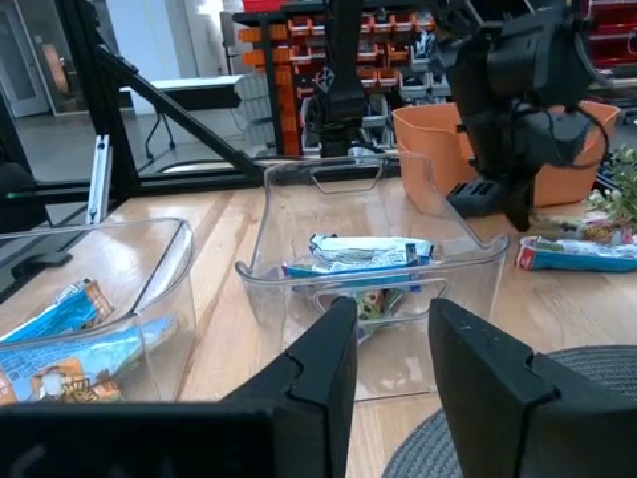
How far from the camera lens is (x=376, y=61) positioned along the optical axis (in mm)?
2037

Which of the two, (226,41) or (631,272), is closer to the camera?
(631,272)

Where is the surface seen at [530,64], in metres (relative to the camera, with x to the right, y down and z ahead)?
(0.168, -0.139, 0.331)

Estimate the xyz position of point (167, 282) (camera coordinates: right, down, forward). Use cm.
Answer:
(-9.2, 2.7, 27.5)

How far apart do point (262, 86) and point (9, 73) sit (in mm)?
3066

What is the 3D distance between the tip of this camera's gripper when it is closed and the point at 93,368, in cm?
20.4

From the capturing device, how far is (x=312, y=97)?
0.710 m

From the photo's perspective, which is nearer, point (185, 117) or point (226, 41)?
point (185, 117)

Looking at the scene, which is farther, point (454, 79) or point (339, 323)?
point (454, 79)

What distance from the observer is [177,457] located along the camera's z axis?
3.8cm

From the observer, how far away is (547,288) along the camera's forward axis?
0.387 m

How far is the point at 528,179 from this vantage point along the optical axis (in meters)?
0.432

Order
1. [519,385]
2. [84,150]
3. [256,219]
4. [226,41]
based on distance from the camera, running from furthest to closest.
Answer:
[226,41] > [84,150] > [256,219] > [519,385]

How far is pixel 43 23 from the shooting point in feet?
13.424

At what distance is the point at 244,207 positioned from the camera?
2.154ft

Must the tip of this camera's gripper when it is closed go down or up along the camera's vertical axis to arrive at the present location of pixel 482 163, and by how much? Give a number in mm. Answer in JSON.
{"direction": "up", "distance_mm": 97}

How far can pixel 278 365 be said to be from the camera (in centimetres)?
7.1

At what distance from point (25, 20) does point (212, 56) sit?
5.340 ft

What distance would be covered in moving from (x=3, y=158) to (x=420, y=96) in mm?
1744

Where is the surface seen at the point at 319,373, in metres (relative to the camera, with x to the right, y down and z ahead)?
(0.000, 0.021, 0.067)

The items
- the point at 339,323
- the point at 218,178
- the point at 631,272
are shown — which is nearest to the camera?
the point at 339,323

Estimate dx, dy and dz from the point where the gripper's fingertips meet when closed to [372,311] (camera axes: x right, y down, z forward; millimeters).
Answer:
(12, 23, 143)

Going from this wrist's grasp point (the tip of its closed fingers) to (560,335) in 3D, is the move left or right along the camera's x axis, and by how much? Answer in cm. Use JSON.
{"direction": "right", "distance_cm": 17.4}

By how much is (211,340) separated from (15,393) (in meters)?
0.154

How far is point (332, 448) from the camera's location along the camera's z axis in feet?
0.212

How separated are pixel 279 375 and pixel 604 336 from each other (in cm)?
34.8

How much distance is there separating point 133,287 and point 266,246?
152mm
